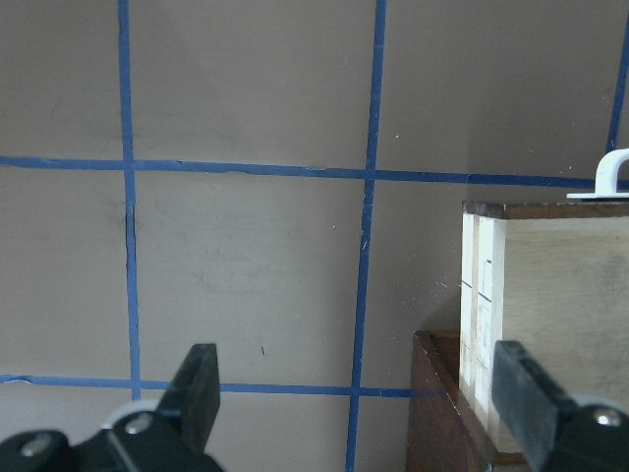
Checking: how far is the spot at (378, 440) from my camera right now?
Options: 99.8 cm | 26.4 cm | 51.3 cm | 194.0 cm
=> 51.3 cm
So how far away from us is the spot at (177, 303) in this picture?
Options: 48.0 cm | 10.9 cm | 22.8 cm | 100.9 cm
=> 48.0 cm
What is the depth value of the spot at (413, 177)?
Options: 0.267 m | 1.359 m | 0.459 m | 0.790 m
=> 0.459 m
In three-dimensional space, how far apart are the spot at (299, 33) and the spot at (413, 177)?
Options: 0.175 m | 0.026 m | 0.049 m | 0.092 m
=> 0.175 m
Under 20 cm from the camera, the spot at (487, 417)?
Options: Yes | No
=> No
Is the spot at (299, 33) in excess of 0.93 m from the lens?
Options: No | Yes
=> No
